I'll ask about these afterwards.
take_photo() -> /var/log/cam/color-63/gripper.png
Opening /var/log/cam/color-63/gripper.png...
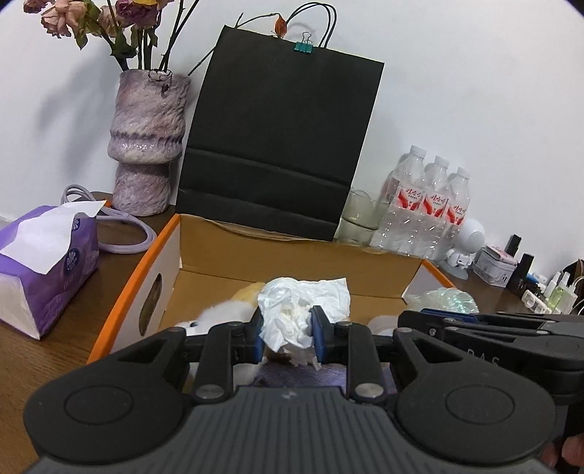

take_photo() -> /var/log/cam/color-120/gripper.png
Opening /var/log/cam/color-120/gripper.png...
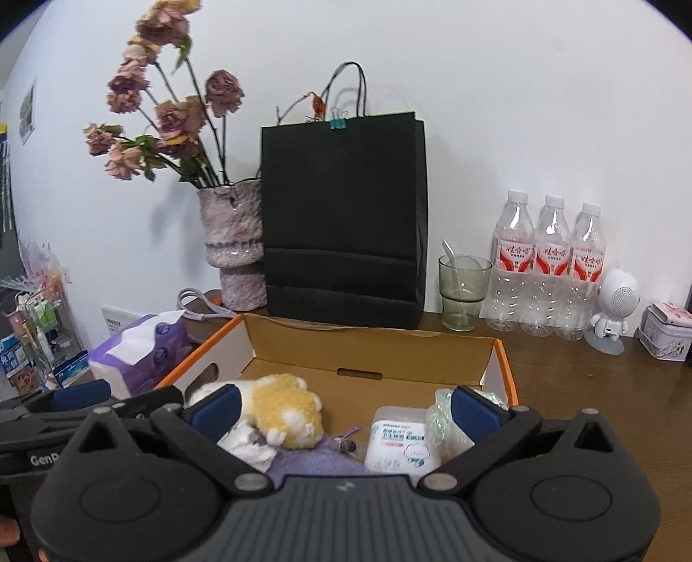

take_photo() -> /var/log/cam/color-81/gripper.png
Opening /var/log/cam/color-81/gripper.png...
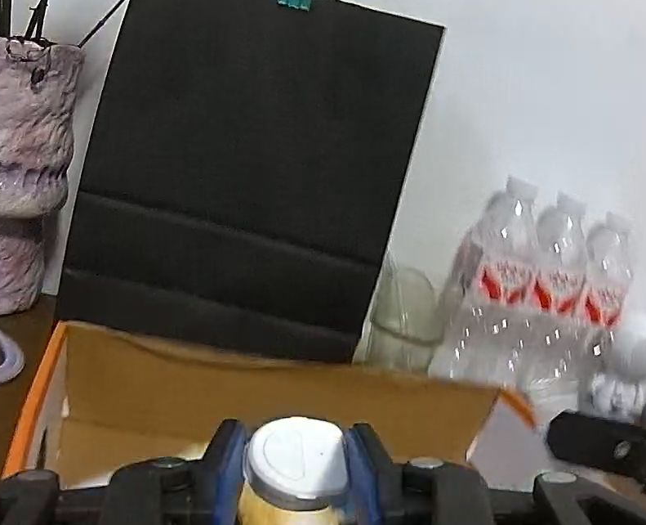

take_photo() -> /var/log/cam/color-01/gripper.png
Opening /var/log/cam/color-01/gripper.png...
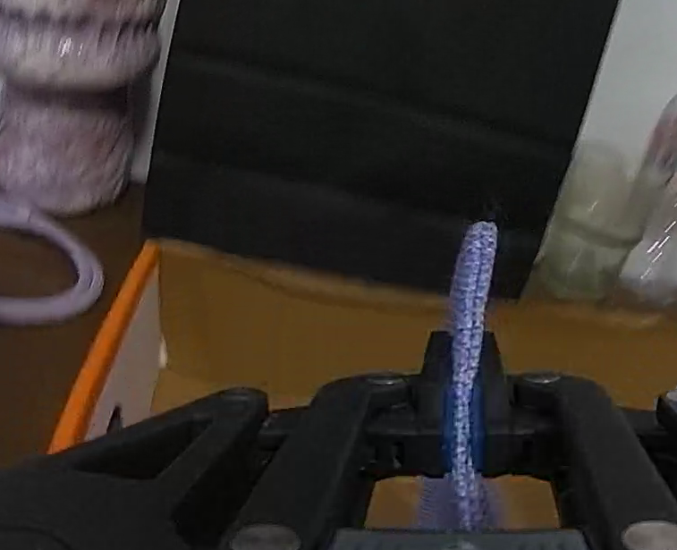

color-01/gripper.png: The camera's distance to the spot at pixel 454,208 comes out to 16.1 inches.
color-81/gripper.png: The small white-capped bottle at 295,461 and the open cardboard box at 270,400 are 10.7 inches apart.
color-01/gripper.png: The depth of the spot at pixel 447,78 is 14.8 inches.
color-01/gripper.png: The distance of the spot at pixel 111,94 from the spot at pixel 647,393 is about 15.3 inches.
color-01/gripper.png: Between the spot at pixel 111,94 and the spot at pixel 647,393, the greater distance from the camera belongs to the spot at pixel 111,94.
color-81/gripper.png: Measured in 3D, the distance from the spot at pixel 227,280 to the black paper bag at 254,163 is 3.8 inches.
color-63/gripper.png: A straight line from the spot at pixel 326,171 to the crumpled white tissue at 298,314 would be 11.6 inches long.
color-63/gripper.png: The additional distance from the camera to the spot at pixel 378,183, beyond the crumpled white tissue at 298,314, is 15.1 inches.
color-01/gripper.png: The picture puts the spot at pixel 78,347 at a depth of 13.2 inches.
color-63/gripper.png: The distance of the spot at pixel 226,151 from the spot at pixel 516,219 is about 29.6 inches.
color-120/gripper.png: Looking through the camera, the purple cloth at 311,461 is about 9.2 inches away.
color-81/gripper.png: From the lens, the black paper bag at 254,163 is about 18.7 inches away.
